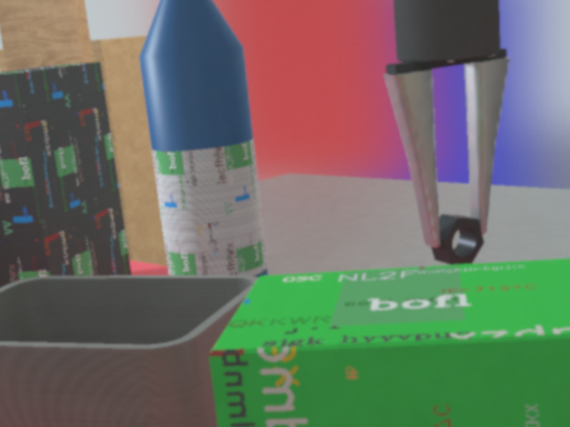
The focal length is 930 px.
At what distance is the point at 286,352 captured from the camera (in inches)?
8.17

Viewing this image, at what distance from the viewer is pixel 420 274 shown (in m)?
0.255

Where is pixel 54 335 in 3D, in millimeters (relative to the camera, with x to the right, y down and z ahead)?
(-175, 93, 712)

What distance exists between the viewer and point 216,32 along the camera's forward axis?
775mm

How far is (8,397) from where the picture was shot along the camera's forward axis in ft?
1.828

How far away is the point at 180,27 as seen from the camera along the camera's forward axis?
0.768 m

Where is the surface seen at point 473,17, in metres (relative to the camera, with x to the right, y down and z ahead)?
(0.114, -0.118, 0.570)

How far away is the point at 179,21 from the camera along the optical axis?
770 mm

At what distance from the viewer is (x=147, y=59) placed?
0.778 metres

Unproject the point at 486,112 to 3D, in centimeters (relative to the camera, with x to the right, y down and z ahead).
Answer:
(13.3, -6.7, 62.0)

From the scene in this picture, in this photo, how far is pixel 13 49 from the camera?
254.2cm

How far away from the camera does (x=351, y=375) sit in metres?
0.206
